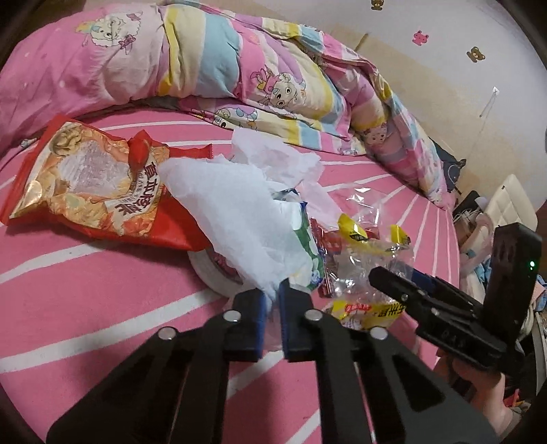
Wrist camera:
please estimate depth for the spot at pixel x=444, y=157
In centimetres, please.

103.7 cm

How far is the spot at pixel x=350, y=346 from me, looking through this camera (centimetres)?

5.8 cm

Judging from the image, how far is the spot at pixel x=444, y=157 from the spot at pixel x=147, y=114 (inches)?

63.9 in

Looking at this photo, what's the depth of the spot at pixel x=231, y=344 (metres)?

0.063 m

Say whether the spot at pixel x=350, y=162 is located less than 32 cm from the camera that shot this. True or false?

false

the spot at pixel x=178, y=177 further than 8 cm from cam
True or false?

true

